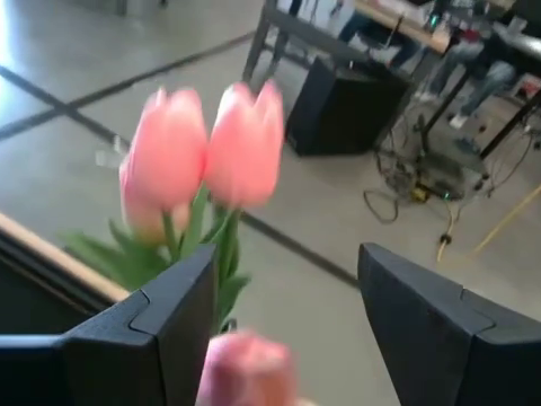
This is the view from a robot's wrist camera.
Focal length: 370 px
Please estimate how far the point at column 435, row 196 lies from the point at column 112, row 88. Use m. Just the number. 2.21
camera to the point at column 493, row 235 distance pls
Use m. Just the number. 2.44
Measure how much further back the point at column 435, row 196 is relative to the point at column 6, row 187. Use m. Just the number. 1.13
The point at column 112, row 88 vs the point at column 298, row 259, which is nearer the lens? point at column 298, row 259
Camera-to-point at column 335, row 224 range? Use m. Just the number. 1.98
